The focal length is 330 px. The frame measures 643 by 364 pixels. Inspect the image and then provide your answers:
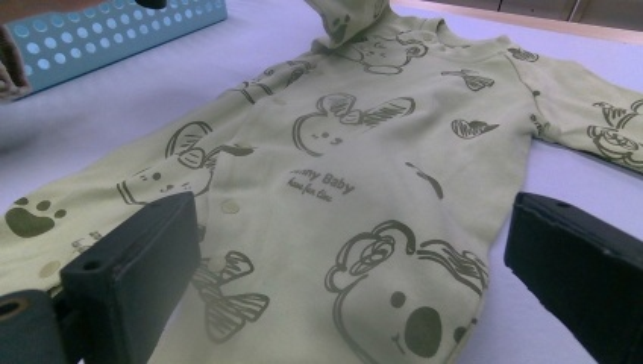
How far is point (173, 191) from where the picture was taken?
0.678ft

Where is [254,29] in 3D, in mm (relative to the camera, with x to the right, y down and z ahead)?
(-84, -190, 411)

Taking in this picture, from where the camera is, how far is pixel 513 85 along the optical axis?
269mm

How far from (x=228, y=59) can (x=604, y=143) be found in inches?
13.10

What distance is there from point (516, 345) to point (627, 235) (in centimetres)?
8.8

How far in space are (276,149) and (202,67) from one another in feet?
0.587

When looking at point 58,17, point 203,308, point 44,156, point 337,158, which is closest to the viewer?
point 203,308

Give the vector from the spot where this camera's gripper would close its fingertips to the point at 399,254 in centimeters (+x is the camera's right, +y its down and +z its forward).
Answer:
(2.4, 2.4, 2.5)

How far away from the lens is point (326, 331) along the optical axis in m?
0.137

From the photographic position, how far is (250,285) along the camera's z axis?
0.505 ft

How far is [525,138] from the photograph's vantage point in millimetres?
215

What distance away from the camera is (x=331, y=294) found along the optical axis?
14.7cm

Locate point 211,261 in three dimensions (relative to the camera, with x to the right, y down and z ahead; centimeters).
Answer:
(-5.3, 3.9, 16.0)

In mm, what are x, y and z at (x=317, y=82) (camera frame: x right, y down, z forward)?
(-3, -86, 289)

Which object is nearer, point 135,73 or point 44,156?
point 44,156

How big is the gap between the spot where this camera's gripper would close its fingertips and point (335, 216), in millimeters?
59

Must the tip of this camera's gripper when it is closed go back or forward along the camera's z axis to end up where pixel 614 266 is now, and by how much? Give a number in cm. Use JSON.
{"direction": "back", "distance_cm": 4.8}

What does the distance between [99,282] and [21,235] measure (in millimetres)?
186

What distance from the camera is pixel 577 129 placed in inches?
8.63

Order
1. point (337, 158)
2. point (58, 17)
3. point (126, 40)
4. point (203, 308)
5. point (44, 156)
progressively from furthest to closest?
point (126, 40)
point (58, 17)
point (44, 156)
point (337, 158)
point (203, 308)

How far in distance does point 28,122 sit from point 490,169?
0.377 meters

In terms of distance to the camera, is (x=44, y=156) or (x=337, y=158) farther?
(x=44, y=156)

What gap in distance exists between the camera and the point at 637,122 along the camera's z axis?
0.729 feet

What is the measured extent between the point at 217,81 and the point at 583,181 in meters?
0.302

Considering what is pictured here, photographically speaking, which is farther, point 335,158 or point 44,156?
point 44,156

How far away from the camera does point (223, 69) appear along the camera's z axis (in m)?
0.338

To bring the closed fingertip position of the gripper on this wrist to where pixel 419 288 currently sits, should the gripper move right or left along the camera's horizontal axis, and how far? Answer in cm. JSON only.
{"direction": "right", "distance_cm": 2.7}
